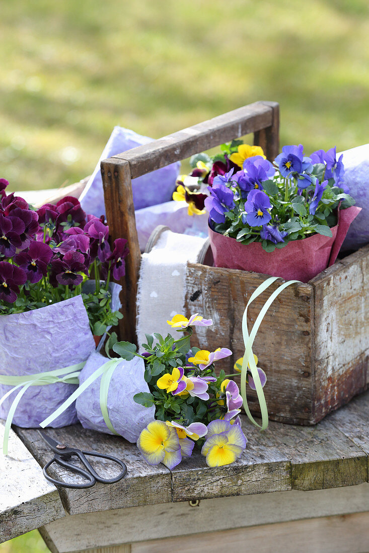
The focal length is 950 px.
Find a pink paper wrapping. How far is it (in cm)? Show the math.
Pixel: (287, 256)
Opposite edges: (214, 262), (342, 243)
Size in the image = √((342 - 214)² + (262 - 243)²) = 129 px
Actual size ≈ 14.5 cm
Distance = focal length × actual size / size in the image = 950 × 14.5 / 129 = 106.8 cm
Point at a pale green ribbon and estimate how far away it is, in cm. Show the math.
Pixel: (249, 350)
Opposite edges: (251, 421), (266, 278)
Size in the image = √((266 - 251)² + (421 - 278)²) = 144 px
Actual size ≈ 15.7 cm
Distance = focal length × actual size / size in the image = 950 × 15.7 / 144 = 103.6 cm
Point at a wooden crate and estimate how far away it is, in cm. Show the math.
Pixel: (296, 318)
Opposite edges: (143, 146), (347, 400)
Size in the image = √((347 - 143)² + (400 - 146)²) = 326 px
Actual size ≈ 37.9 cm
Distance = focal length × actual size / size in the image = 950 × 37.9 / 326 = 110.4 cm
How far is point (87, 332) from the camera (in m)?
1.086
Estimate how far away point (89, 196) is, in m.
1.267
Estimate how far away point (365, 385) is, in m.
1.189
